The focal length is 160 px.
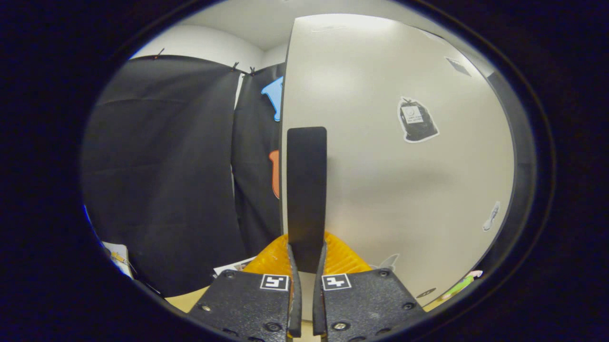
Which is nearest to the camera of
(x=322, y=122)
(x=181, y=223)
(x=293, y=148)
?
(x=293, y=148)

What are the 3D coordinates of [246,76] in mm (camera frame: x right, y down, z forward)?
(-460, -864, 883)

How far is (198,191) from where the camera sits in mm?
662

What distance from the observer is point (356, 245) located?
132 mm

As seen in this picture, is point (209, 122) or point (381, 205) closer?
point (381, 205)

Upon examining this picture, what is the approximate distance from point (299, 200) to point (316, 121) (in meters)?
0.089

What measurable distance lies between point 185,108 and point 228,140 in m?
0.429

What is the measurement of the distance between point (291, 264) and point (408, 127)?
0.513ft

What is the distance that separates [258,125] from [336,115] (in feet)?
2.607

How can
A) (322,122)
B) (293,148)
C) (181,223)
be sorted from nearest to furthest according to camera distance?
1. (293,148)
2. (322,122)
3. (181,223)

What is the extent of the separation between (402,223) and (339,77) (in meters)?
0.181

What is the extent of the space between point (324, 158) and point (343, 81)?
0.343 feet

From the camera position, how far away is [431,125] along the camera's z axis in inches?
3.96

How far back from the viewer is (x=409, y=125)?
110mm

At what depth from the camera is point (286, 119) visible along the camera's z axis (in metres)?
0.155

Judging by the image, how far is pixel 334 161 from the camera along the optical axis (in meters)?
0.138

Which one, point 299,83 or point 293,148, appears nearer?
point 293,148

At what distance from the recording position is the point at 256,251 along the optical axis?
848 millimetres

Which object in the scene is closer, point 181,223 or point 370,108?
point 370,108

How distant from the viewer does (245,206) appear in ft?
2.775

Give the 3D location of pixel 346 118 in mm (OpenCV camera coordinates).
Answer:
(39, -60, 133)

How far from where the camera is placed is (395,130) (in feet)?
0.380

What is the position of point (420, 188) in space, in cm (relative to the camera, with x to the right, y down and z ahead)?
(10.5, 1.5, 10.9)
